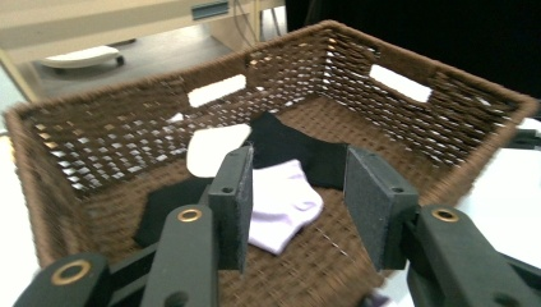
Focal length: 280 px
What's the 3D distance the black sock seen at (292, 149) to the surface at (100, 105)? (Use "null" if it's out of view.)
About 202 mm apart.
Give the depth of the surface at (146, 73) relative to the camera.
Roughly 1709 mm from the viewpoint.
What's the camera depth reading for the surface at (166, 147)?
331 mm.
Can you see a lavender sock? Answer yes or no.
Yes.
